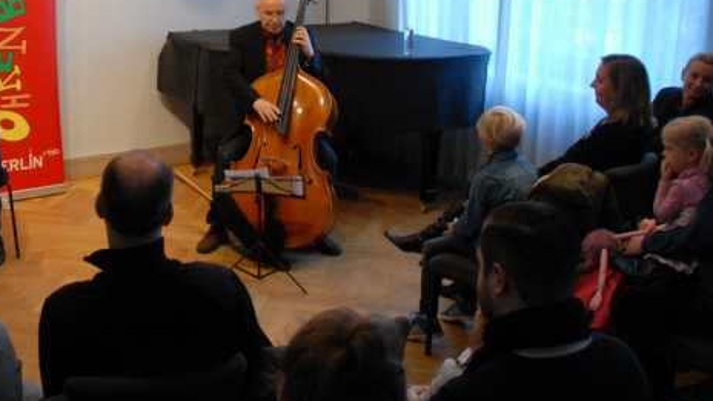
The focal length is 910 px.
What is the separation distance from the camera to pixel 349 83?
462 cm

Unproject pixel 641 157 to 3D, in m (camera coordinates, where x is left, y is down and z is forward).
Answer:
(-1.05, -0.16, 3.44)

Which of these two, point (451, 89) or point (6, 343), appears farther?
point (451, 89)

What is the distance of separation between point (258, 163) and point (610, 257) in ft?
5.49

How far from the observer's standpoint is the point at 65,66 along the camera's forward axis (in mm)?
5157

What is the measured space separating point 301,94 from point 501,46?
1.44 meters

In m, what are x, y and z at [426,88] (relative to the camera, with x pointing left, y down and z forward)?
(-0.35, -0.56, 4.55)

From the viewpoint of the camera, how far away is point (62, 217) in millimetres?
4710

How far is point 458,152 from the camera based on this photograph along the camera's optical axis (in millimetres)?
5389

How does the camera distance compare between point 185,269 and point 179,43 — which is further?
point 179,43

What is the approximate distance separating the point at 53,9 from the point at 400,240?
7.83ft

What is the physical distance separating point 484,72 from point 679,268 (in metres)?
2.25

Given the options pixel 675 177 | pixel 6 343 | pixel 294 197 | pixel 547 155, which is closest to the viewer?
pixel 6 343

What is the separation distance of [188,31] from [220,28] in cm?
24

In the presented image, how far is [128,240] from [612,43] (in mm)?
3068

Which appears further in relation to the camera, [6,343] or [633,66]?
[633,66]

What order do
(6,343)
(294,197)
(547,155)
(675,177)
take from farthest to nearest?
(547,155), (294,197), (675,177), (6,343)

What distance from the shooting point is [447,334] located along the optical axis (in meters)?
3.55

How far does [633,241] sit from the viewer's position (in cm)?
280

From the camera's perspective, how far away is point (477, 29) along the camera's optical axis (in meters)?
5.09

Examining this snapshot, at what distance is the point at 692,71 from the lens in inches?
143

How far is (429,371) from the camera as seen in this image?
10.7 ft

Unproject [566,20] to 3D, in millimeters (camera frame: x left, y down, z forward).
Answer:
(-1036, -891, 4540)
